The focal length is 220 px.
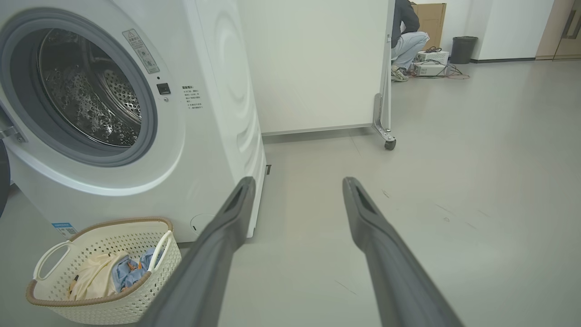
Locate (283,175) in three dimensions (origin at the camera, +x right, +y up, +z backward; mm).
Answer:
(-28, 12, -943)

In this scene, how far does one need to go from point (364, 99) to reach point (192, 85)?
867mm

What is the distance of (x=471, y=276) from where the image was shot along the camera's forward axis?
1.639 feet

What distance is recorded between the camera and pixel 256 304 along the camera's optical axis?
509mm

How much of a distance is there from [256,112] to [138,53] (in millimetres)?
494

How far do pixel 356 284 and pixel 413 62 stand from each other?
256.7cm

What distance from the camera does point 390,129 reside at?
1167 mm

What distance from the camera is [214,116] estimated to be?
1.448 ft

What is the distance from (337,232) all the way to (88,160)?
67.0 cm

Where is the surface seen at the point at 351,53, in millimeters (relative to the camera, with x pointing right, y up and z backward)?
(268, 537, -945)

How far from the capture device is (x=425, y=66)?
211.2cm

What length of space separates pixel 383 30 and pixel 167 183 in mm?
997

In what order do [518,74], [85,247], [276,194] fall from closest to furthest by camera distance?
[85,247] → [276,194] → [518,74]

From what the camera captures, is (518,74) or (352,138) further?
(518,74)

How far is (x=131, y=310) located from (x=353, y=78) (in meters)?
1.112

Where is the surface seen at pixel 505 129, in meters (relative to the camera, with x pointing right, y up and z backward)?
(1.108, 0.250, -1.083)

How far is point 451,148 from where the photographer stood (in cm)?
98.4

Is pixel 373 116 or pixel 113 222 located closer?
pixel 113 222

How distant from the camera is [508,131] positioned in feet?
3.490

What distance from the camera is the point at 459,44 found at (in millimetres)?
2411

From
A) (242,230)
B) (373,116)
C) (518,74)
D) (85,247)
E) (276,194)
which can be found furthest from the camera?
(518,74)

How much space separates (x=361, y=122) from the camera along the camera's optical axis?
112.1cm

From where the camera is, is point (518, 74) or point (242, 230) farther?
point (518, 74)
